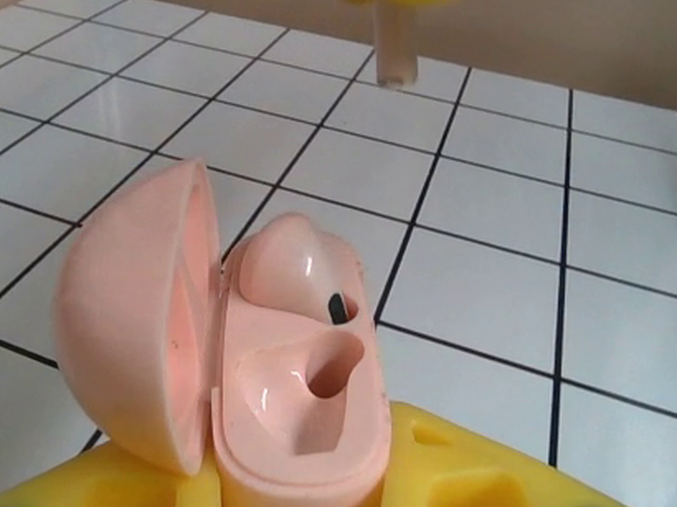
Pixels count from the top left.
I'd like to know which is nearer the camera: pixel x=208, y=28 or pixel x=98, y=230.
pixel x=98, y=230
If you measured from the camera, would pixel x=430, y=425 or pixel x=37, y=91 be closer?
pixel x=430, y=425
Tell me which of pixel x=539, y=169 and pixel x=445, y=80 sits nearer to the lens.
pixel x=539, y=169
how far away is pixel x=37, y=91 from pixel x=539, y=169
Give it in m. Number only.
0.425
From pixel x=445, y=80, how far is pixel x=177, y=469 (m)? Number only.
0.618
